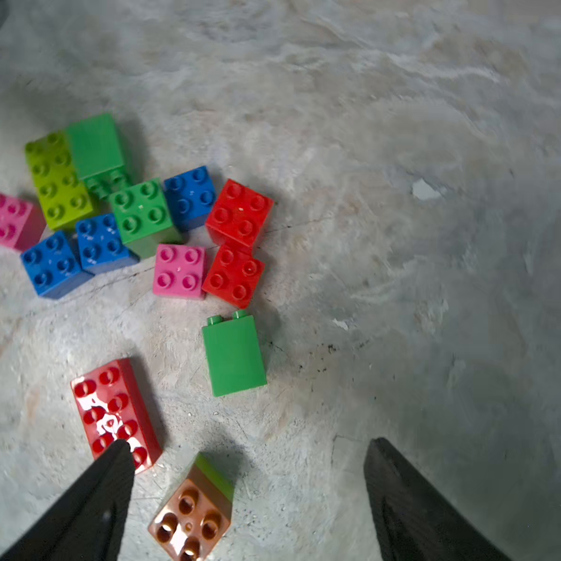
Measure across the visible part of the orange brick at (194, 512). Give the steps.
Real size ≈ 3.2 cm
Edges: (170, 496), (224, 534)
Apparent size = √((224 - 170)² + (534 - 496)²) = 66 px
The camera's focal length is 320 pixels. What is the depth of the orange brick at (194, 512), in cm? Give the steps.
Depth = focal length × real size / apparent size = 320 × 3.2 / 66 = 15.5 cm
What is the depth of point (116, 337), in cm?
21.9
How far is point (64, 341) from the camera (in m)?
0.218
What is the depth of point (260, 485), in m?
0.202
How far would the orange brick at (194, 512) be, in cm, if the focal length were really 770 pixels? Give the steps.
Depth = focal length × real size / apparent size = 770 × 3.2 / 66 = 37.3 cm
